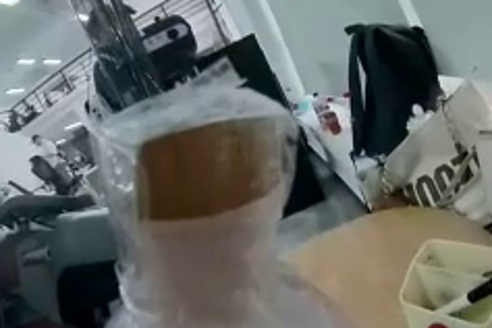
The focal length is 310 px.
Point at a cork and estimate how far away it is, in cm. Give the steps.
Pixel: (216, 167)
Endpoints: (201, 127), (217, 215)
Size in pixels = √((217 − 201)² + (215 − 127)²) = 89 px
Real size ≈ 2.0 cm
Depth = focal length × real size ÷ size in pixels = 310 × 2.0 ÷ 89 = 7.0 cm
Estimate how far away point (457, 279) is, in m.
0.361
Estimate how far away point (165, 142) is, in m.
0.068
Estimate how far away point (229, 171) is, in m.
0.070
